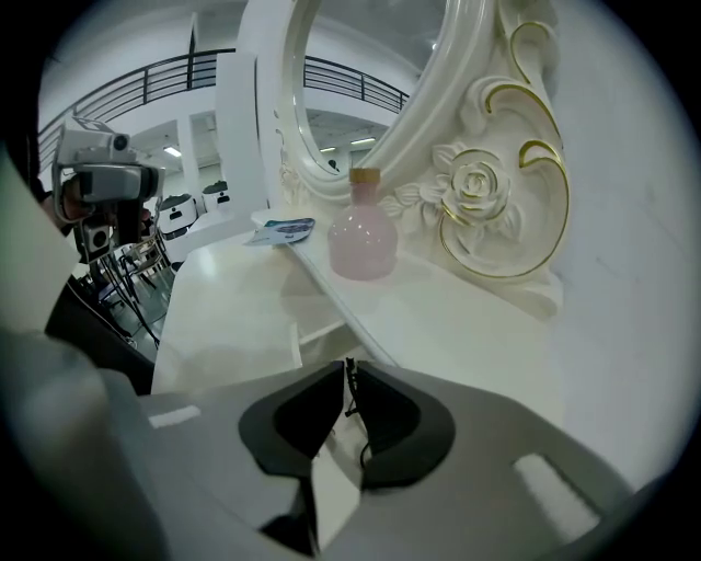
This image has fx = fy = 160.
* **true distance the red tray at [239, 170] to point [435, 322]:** can't see any red tray
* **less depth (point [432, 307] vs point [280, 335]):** point [432, 307]
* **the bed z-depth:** not in frame
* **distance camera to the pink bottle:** 0.15 meters
